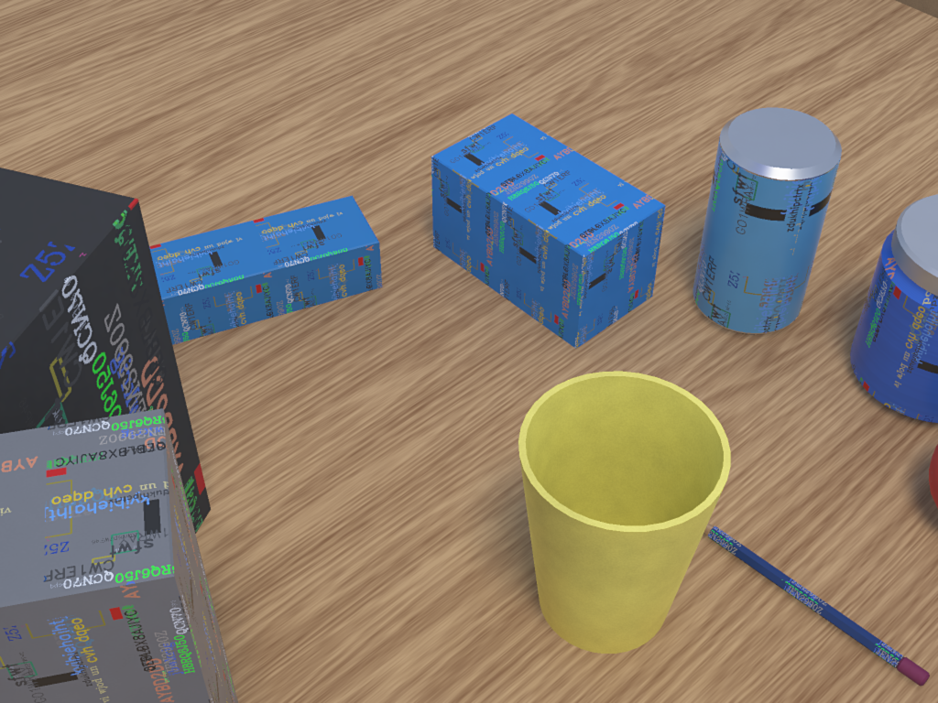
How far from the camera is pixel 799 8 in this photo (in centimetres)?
101.4

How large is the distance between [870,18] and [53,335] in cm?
77.0

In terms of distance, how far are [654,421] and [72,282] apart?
0.26 m

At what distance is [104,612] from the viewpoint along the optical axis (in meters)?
0.38

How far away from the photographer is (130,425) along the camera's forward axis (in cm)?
41.6

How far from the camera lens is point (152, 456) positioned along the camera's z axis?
406 millimetres

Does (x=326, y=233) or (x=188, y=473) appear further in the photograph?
(x=326, y=233)

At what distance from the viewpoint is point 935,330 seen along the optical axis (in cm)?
64.1

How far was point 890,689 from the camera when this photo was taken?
1.878ft

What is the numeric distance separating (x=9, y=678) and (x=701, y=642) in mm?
327

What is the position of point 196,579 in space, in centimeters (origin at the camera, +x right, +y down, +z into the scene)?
(-9.8, 8.3, 44.6)

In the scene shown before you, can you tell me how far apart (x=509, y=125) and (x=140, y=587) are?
1.526ft

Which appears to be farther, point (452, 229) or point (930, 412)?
point (452, 229)

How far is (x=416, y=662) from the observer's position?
22.91 inches

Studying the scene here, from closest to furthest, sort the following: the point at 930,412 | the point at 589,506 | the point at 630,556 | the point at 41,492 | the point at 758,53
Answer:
the point at 41,492 → the point at 630,556 → the point at 589,506 → the point at 930,412 → the point at 758,53

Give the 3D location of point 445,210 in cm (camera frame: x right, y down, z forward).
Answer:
(-1.4, -8.7, 76.4)

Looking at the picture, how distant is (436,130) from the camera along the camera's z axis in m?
0.89
